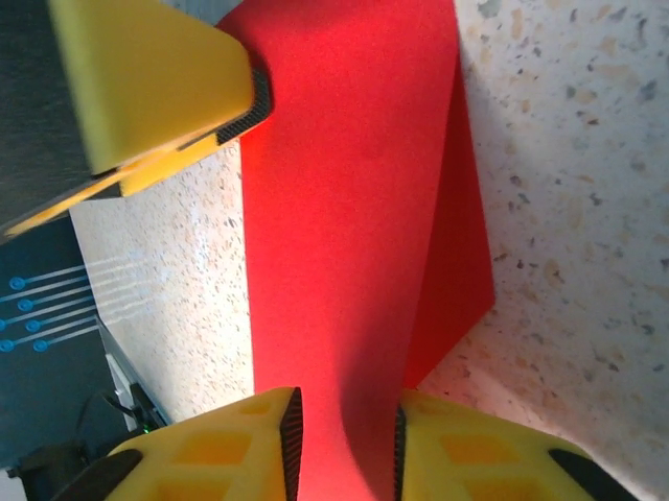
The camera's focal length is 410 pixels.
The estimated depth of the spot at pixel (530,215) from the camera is 8 cm.
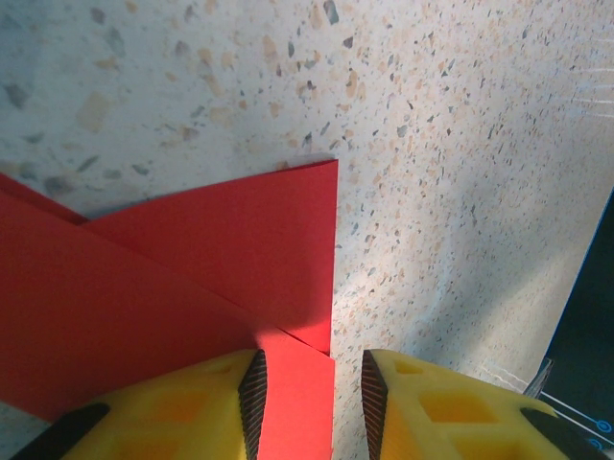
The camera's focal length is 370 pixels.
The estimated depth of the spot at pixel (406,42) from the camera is 9 cm.
